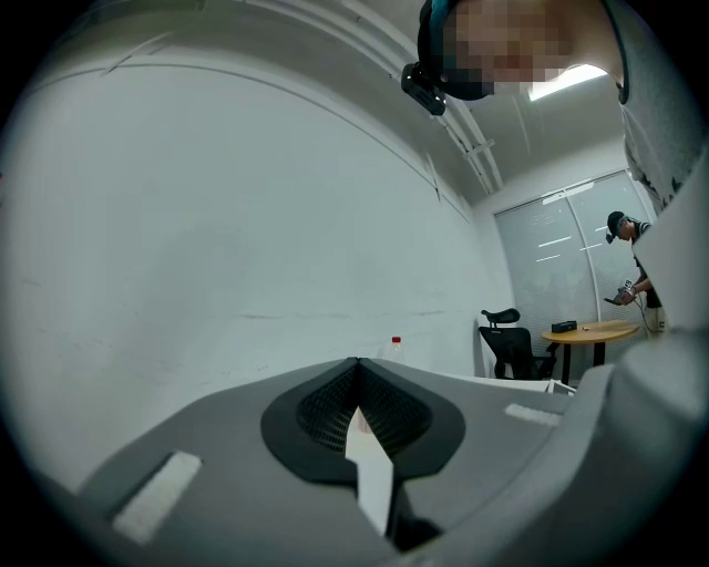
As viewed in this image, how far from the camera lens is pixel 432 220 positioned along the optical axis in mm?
1059

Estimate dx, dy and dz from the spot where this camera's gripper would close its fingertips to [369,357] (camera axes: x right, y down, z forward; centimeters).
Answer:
(4.1, 21.4, 45.3)

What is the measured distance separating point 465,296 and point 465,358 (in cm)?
48.5

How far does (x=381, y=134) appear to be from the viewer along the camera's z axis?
942mm

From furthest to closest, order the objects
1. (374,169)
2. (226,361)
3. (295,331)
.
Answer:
(374,169) → (295,331) → (226,361)

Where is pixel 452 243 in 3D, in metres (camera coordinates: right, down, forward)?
(0.777, -0.314, 1.215)

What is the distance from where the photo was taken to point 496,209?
1.796 meters

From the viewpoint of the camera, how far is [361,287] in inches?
23.55

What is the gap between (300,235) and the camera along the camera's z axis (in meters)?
0.494

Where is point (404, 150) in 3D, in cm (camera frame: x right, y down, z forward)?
(41.3, -111.1, 115.9)

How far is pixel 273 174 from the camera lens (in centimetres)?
46.1

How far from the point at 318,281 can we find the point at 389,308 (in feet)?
1.032

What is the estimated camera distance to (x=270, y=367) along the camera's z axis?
1.242 ft

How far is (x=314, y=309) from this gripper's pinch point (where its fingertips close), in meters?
0.394

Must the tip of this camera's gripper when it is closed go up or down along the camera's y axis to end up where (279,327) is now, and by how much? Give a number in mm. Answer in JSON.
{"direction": "down", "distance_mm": 67}

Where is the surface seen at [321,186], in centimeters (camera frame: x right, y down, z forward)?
(-12.6, -35.7, 56.7)

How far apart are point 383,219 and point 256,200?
1.745 ft

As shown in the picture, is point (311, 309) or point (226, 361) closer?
point (226, 361)

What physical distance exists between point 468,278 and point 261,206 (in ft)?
5.060

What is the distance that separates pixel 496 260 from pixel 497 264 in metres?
0.046

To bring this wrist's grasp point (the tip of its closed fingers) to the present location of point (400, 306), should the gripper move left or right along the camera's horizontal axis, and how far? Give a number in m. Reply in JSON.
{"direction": "right", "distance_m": 0.186}

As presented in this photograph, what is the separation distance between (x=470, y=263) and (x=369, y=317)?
137.6cm

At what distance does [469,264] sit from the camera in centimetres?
138.6

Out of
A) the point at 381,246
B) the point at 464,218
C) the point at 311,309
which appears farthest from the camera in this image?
the point at 464,218

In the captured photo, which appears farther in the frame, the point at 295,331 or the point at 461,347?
the point at 461,347

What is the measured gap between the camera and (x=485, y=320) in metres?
1.505

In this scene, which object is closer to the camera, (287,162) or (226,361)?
(226,361)
